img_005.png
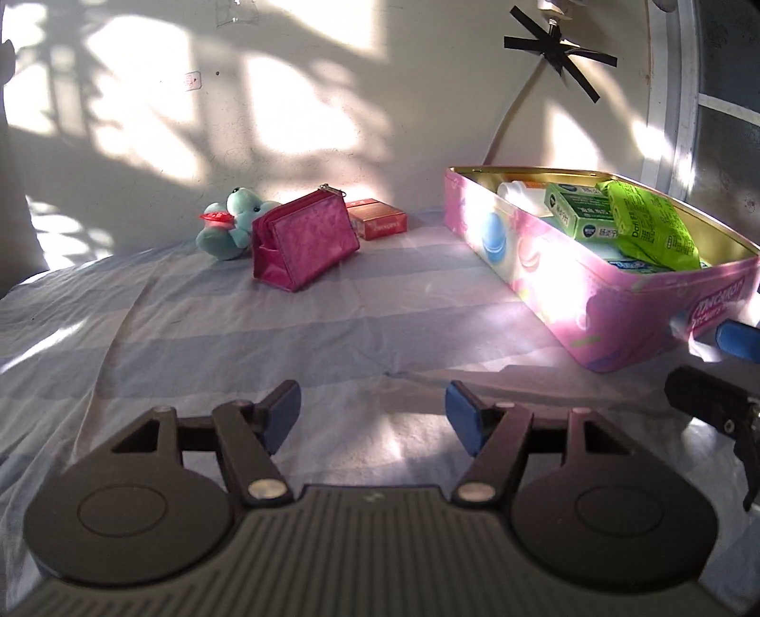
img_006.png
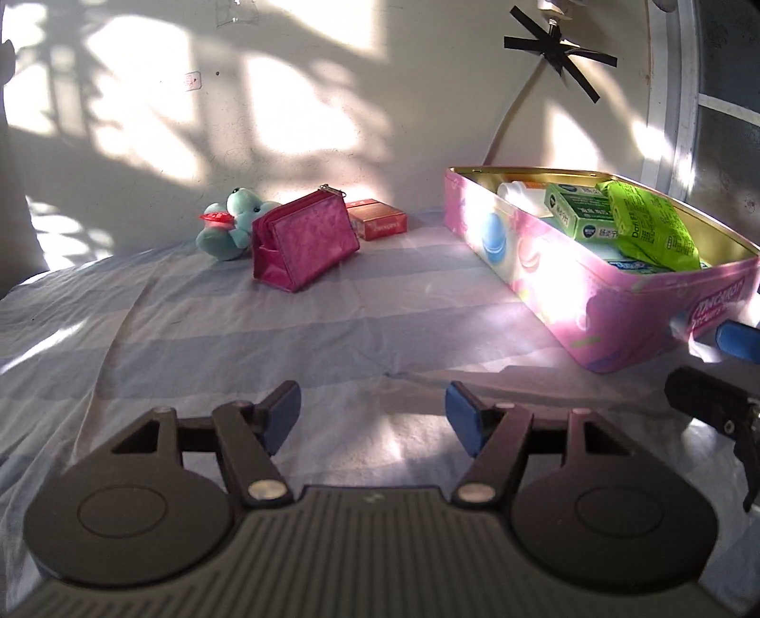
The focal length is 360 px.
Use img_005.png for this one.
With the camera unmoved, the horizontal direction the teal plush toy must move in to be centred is right.
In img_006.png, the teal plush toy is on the left.
